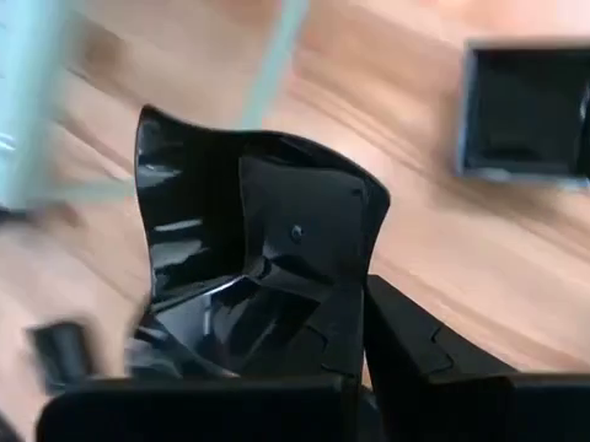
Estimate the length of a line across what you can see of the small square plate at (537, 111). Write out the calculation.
Actual span ≈ 6.6 cm
Edges: (531, 180), (544, 39)
Span in pixels = √((544 - 531)² + (180 - 39)²) = 142 px
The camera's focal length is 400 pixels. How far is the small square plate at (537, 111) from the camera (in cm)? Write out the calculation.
Depth = focal length · actual span / span in pixels = 400 · 6.6 / 142 = 18.6 cm
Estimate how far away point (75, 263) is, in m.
0.333
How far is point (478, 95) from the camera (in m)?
0.195
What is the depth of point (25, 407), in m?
0.379
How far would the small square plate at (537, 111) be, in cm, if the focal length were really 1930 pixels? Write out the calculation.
Depth = focal length · actual span / span in pixels = 1930 · 6.6 / 142 = 89.7 cm
